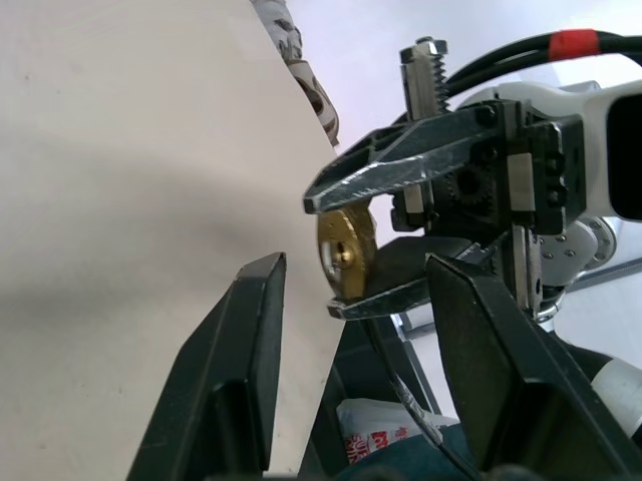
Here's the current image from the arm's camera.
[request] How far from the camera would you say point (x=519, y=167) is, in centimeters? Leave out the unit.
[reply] 12.6
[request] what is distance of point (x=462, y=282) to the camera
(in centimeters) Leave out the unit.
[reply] 8.0
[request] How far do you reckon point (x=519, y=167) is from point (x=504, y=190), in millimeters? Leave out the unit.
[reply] 10
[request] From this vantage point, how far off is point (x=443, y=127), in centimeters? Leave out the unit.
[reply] 11.2
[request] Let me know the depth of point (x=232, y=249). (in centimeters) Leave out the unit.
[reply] 31.6
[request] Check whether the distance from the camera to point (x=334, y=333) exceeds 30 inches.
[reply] no
